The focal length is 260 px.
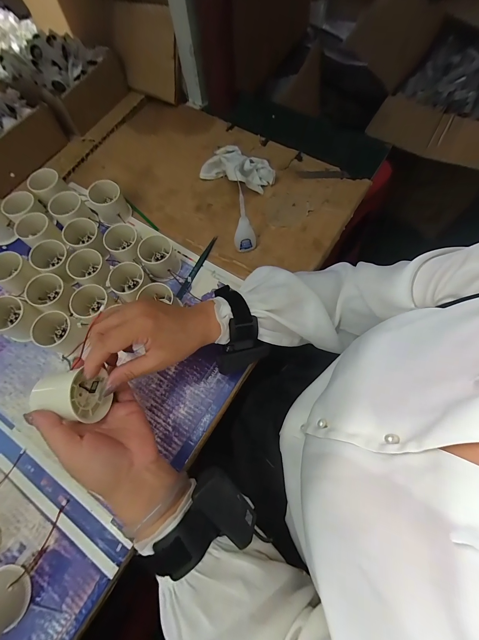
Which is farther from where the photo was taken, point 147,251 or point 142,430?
point 147,251

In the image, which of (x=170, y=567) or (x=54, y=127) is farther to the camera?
(x=54, y=127)

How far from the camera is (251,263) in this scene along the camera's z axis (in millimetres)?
427

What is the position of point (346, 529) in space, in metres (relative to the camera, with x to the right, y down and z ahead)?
(0.081, 0.158, 0.196)

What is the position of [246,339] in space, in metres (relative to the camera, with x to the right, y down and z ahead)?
(0.009, 0.024, 0.317)

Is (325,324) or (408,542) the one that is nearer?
(408,542)

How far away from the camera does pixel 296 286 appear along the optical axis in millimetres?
327

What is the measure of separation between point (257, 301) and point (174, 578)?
0.273 m

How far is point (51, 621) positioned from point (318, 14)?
2.584 meters

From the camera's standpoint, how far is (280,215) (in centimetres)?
45.8

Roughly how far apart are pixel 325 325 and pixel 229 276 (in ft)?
0.565

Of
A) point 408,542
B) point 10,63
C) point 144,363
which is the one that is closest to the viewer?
point 408,542

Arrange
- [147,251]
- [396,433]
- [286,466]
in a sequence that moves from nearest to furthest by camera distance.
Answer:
[396,433]
[286,466]
[147,251]

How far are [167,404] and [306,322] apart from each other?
0.218 meters

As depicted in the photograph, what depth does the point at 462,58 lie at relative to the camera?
111.4 centimetres

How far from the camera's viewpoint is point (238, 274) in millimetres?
418

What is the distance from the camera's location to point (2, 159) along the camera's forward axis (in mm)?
522

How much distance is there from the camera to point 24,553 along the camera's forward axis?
0.299 metres

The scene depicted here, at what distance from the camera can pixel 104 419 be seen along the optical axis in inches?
10.66

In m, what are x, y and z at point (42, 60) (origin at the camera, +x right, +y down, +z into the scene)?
(-0.361, -0.475, 0.474)

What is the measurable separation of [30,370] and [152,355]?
24.2 centimetres

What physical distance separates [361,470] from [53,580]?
1.185 ft

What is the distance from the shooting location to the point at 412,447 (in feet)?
0.612
